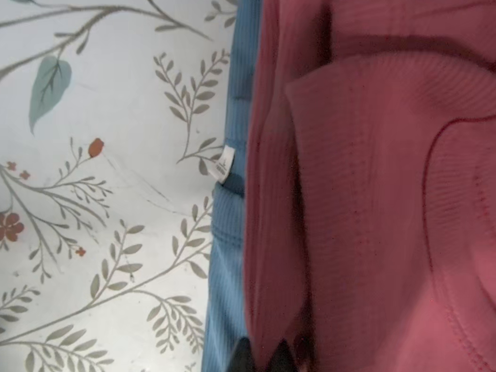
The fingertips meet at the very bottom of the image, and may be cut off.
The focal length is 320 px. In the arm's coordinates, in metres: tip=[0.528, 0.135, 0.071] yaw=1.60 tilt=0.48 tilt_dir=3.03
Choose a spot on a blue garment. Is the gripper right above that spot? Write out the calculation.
Blue garment: pixel (227, 241)
Spot straight below the gripper: (267, 356)
Gap right in the picture ≈ -0.014 m
Gap up in the picture ≈ 0.024 m
Picture right, in the arm's axes = (cos(yaw), sin(yaw)) = (cos(1.60), sin(1.60)) = (-0.029, 1.000)
Picture up, in the arm's axes = (-sin(yaw), cos(yaw)) = (-1.000, -0.029)
Move = gap right · picture right + gap up · picture up = -0.014 · (-0.029, 1.000) + 0.024 · (-1.000, -0.029) = (-0.024, -0.015) m
Target = tip + move = (0.528, 0.135) + (-0.024, -0.015) = (0.504, 0.120) m
Length of the move = √((-0.024)² + (-0.015)²) = 0.028 m
Lined up (within 0.02 m)? 0.028 ≥ 0.02, so no
